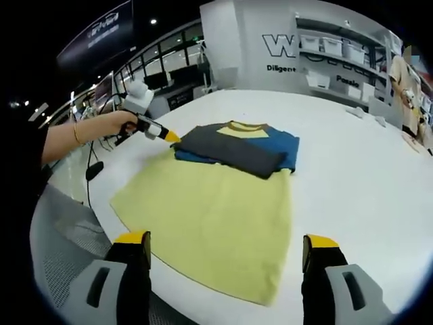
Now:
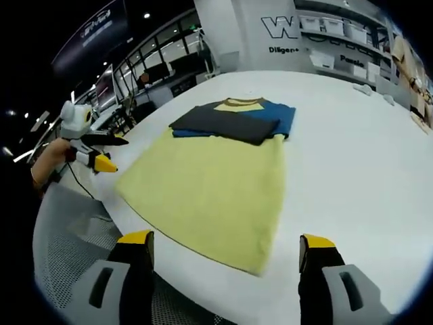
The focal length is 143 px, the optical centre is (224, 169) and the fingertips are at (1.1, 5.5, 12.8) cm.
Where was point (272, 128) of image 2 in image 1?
[280, 162]
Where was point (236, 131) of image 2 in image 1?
[243, 162]
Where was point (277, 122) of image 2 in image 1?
[283, 155]
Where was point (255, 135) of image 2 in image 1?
[262, 168]
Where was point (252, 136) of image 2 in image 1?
[259, 169]
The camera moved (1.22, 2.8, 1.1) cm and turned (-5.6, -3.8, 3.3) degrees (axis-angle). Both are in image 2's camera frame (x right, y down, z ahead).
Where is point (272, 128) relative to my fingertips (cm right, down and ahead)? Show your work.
In image 1: (280, 162)
Lens distortion: too large to triangulate
Depth by eye ≈ 27.5 cm
Right of the camera ≈ 10.0 cm
Down from the camera ≈ -8.3 cm
Offset = (right, down, depth) − fingertips = (10.0, -8.3, 27.5) − (1.1, 5.5, 12.8) = (8.9, -13.8, 14.7) cm
Would the fingertips close on that exact spot? no
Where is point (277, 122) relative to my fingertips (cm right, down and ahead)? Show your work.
In image 1: (283, 155)
Lens distortion: too large to triangulate
Depth by eye ≈ 28.5 cm
Right of the camera ≈ 11.5 cm
Down from the camera ≈ -10.1 cm
Offset = (right, down, depth) − fingertips = (11.5, -10.1, 28.5) − (1.1, 5.5, 12.8) = (10.4, -15.6, 15.7) cm
Would the fingertips close on that exact spot? no
